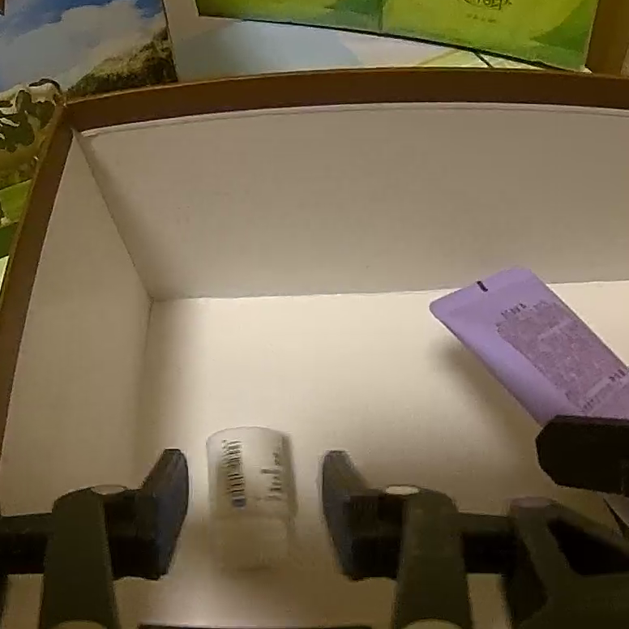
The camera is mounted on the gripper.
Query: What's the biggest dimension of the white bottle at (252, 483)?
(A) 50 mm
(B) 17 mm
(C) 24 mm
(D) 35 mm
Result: (A)
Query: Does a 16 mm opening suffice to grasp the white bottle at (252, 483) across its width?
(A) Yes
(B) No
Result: (B)
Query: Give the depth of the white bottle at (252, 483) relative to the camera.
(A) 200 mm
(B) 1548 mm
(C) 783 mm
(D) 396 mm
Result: (A)
